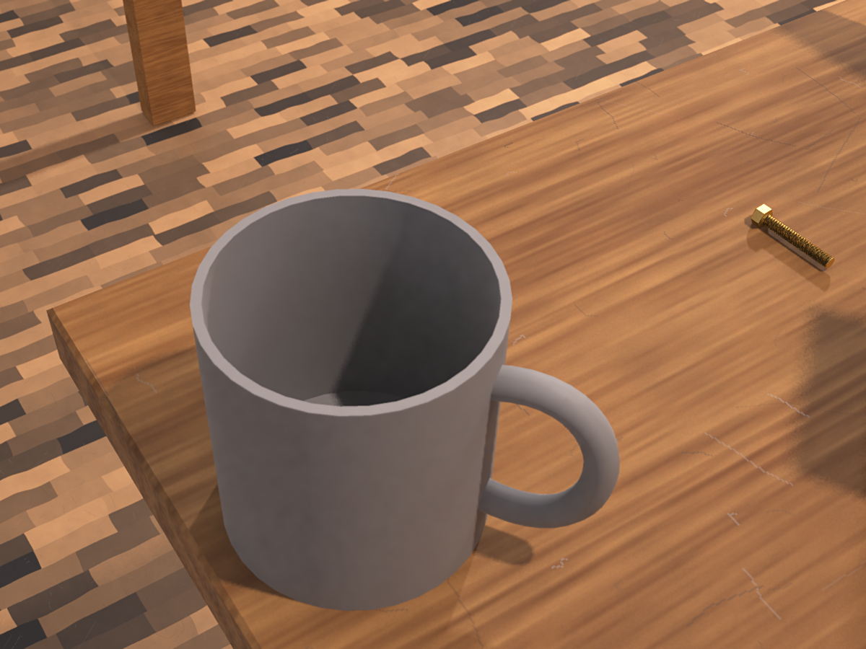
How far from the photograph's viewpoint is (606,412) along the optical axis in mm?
413

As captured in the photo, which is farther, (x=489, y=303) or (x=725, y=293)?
(x=725, y=293)

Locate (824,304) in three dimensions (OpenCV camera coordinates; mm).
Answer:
(147, -7, 453)

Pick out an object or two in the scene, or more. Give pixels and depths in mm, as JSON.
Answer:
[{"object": "bolt", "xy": [789, 235], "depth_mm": 471}]

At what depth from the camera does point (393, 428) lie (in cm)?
29.7

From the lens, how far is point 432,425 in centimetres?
30.3

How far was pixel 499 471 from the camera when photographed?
0.393m

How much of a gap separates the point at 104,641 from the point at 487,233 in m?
0.894

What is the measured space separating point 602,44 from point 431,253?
5.648 feet

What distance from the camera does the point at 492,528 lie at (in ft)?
1.240

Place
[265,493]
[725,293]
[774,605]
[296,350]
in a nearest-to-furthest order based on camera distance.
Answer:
[265,493]
[774,605]
[296,350]
[725,293]

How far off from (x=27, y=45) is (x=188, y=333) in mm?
1667

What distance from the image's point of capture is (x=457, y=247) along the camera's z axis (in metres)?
0.345

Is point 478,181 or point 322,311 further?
point 478,181

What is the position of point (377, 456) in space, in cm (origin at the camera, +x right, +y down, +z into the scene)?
(-1.4, 3.3, 30.4)

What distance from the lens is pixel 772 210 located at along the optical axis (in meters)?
0.489

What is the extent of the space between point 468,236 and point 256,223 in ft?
0.196

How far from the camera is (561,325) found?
0.440m
